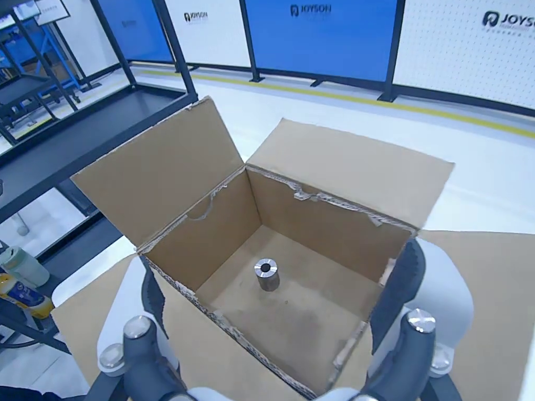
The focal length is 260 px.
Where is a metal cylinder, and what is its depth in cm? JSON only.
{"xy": [265, 267], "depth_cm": 43.1}
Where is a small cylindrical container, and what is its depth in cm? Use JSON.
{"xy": [18, 264], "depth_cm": 77.9}
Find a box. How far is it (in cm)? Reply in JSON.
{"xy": [331, 204], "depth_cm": 37.6}
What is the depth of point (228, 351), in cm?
24.1
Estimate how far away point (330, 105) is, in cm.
225.2
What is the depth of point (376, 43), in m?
2.019
